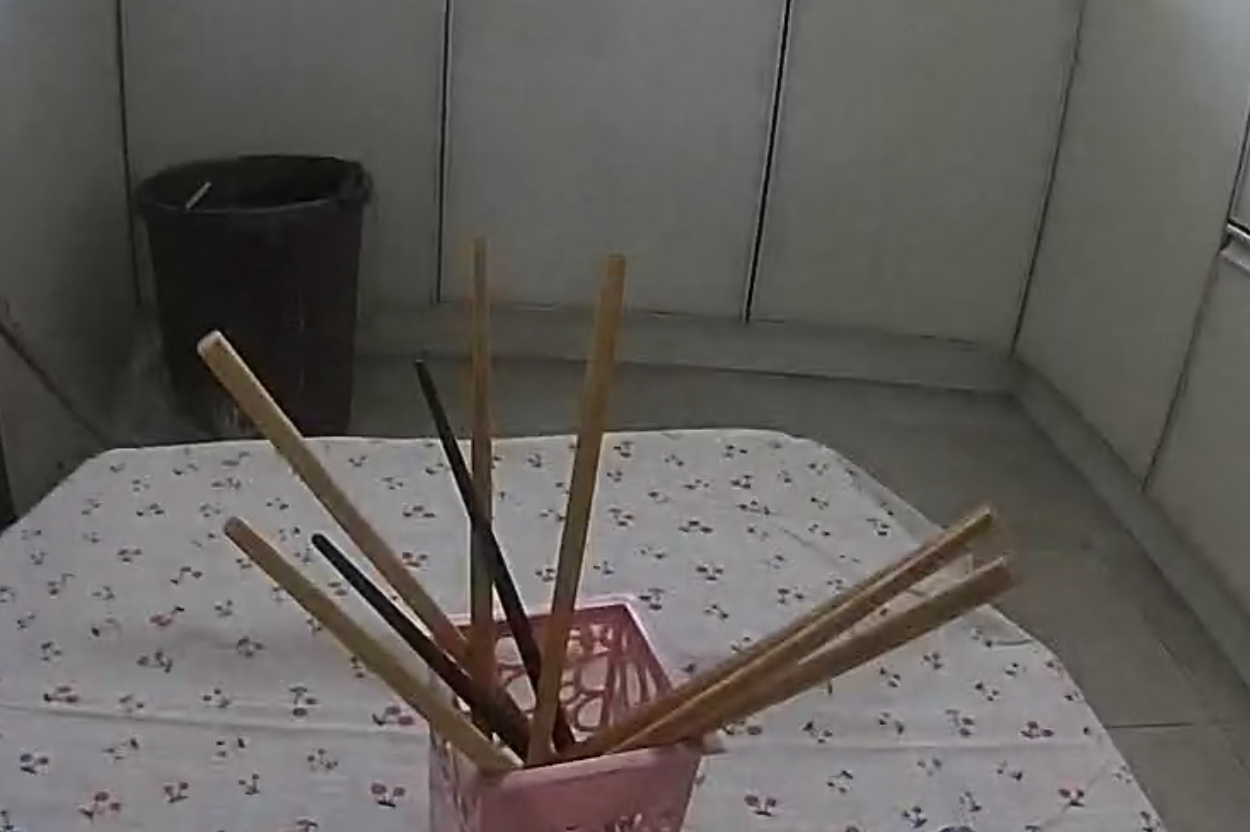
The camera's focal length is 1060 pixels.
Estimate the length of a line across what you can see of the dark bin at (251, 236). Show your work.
Actual size ≈ 21.5 cm
Opposite edges: (155, 292), (357, 296)
Size in pixels = √((357 - 155)² + (296 - 292)²) = 202 px
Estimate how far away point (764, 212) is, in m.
1.260
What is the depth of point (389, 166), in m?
1.227
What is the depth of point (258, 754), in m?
0.430
